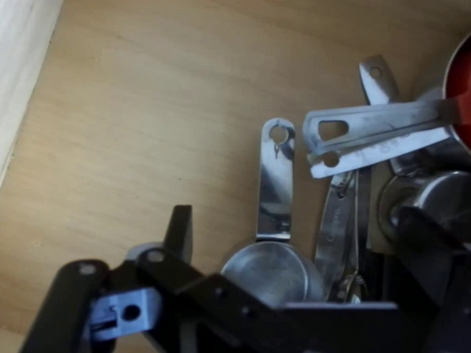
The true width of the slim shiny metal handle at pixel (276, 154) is 0.7 inches.
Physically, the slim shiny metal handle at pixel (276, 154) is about 2.5 inches in length.
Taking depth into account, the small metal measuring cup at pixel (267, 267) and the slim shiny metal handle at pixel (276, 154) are 2.4 inches apart.
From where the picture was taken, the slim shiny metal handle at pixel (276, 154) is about 7.7 inches away.
